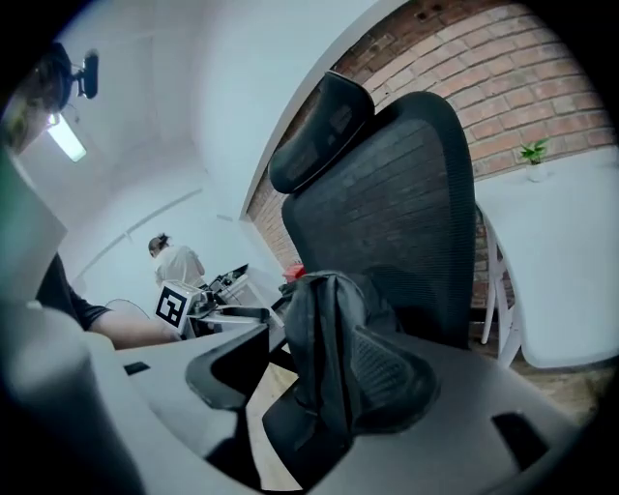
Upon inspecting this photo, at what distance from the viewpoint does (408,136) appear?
16.5 cm

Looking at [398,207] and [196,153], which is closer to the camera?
[398,207]

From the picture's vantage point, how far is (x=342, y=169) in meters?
0.28

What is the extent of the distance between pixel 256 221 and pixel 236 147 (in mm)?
1007

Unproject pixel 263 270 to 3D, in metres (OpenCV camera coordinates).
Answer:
(-0.654, 0.313, 1.971)

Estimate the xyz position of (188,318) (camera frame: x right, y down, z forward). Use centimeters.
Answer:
(-19.5, 11.3, 17.9)

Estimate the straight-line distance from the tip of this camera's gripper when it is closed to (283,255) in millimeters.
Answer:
1753

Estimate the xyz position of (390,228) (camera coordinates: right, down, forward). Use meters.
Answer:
(0.147, -0.035, 0.249)

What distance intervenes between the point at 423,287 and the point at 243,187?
4.935 feet

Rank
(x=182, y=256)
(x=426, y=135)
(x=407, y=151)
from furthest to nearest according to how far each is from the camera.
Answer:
(x=182, y=256)
(x=407, y=151)
(x=426, y=135)

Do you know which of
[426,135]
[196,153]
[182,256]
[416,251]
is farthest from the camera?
[196,153]

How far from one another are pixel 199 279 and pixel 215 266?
662 millimetres

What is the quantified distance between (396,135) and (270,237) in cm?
177.0

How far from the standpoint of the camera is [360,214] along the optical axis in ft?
0.95

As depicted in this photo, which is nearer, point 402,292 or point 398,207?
point 398,207

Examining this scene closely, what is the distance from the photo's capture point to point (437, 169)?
0.15m

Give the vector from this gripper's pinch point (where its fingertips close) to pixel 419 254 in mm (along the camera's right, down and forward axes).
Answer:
(195, -41, 113)

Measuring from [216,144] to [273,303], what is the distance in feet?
6.74

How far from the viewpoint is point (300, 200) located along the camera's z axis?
421mm

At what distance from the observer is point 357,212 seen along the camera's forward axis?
0.29 m

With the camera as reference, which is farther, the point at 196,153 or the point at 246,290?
the point at 196,153

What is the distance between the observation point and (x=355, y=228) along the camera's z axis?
312 millimetres

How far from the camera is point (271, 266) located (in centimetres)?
203.6

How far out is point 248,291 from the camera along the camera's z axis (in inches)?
56.61

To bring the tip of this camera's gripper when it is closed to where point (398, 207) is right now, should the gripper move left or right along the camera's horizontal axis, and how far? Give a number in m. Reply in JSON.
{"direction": "right", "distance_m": 0.158}

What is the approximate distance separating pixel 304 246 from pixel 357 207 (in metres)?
0.24

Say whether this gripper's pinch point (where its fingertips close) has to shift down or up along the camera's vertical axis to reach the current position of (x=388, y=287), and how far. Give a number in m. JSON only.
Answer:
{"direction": "down", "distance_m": 0.034}
